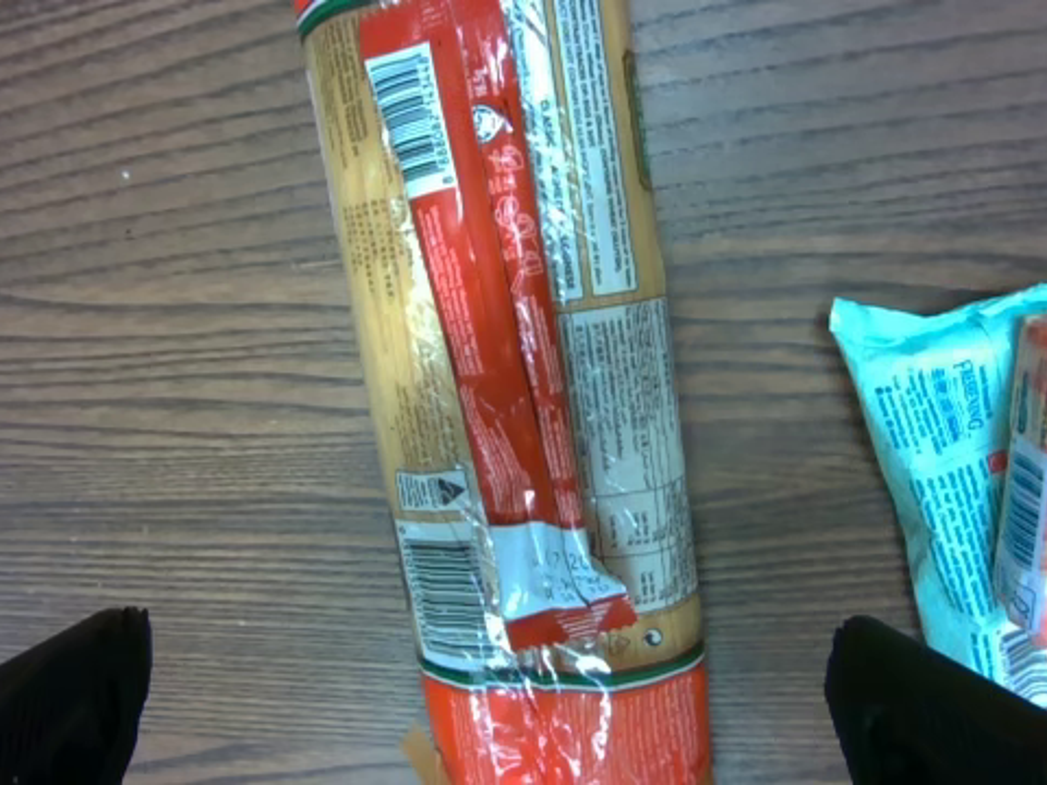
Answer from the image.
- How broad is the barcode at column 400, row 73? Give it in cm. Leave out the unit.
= 1.4
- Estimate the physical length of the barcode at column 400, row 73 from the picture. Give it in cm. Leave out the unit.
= 3.3
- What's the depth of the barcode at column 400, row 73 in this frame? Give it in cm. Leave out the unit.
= 16.1
